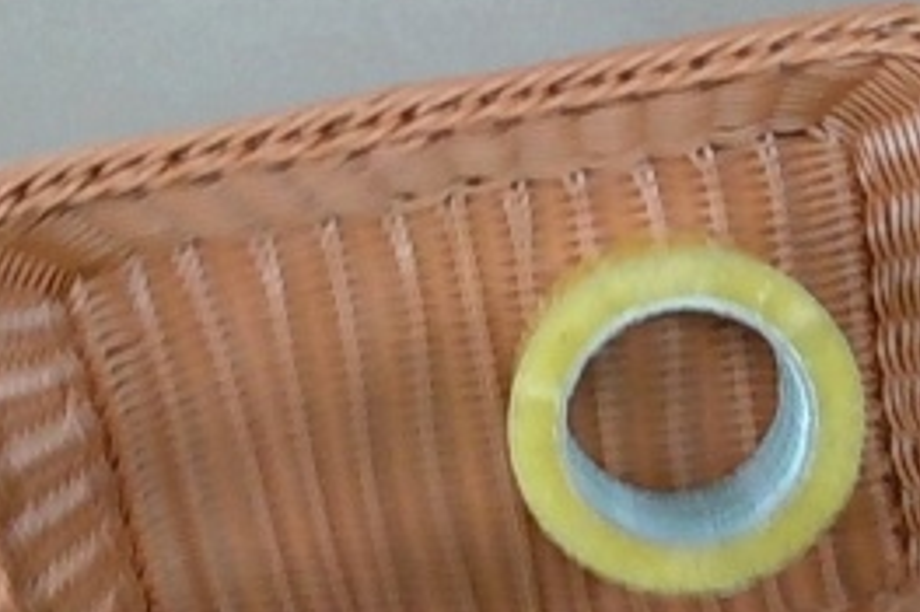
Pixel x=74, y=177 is 0.06 metres above the table.
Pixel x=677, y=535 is 0.04 metres above the table.
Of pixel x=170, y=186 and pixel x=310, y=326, pixel x=170, y=186 is higher.
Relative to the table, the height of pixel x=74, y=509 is 0.02 metres.
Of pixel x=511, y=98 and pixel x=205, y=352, pixel x=205, y=352 is lower.
